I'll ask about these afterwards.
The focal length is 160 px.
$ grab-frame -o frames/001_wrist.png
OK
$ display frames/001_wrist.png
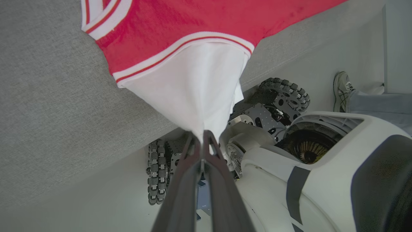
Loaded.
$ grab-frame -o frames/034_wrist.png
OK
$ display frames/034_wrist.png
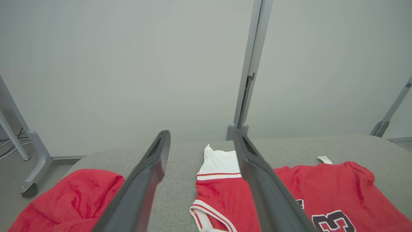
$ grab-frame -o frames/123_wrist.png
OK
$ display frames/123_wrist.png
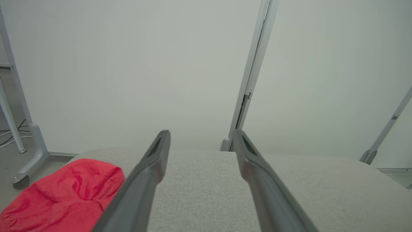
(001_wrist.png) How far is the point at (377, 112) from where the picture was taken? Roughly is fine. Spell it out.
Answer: Seventy-six centimetres
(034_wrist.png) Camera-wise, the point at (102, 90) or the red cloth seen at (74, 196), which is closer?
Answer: The red cloth seen at (74, 196)
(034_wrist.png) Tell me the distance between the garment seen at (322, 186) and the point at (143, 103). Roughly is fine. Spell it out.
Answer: Sixty-eight centimetres
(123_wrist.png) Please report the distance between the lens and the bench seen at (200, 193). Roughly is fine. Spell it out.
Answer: Thirty-five centimetres
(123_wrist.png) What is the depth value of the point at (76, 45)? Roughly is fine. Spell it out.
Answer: Fifty-nine centimetres
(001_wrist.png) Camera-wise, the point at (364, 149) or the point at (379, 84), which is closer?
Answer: The point at (364, 149)
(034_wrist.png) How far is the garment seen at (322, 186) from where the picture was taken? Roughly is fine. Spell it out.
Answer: Thirty-two centimetres
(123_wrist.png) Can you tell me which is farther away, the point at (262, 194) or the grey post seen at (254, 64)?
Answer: The grey post seen at (254, 64)
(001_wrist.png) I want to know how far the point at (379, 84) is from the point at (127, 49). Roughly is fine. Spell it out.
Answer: One hundred ninety-eight centimetres
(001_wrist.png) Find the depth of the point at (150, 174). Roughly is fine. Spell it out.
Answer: Forty-one centimetres
